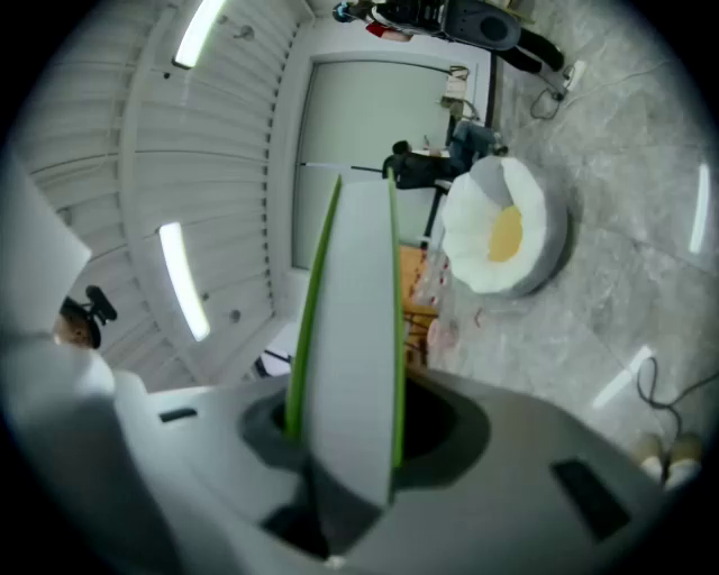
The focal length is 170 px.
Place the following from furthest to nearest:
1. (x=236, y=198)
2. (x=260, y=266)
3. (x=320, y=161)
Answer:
1. (x=260, y=266)
2. (x=320, y=161)
3. (x=236, y=198)

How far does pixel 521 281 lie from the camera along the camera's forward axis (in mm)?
678

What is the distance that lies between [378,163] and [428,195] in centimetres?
81.1

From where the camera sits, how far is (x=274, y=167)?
2028 mm

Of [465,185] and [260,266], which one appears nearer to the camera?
[465,185]

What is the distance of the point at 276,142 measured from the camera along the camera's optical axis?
185.6cm

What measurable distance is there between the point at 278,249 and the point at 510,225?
2.918 meters

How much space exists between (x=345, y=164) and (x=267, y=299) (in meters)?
2.685

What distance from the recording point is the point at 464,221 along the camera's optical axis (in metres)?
1.070

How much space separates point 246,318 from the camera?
8.104 feet

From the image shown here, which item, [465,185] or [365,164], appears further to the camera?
[365,164]

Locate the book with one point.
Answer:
(353, 336)

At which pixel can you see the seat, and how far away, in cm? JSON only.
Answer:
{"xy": [502, 230], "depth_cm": 86.3}

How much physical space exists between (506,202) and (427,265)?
1.207 metres

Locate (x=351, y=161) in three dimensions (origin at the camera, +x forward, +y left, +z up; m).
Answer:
(2.054, 0.179, 1.712)

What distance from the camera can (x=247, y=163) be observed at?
1.697 metres

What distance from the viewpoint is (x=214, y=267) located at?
1.700 m

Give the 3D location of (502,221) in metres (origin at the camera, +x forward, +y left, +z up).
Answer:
(0.867, -0.886, 0.397)

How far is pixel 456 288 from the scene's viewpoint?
1.857m
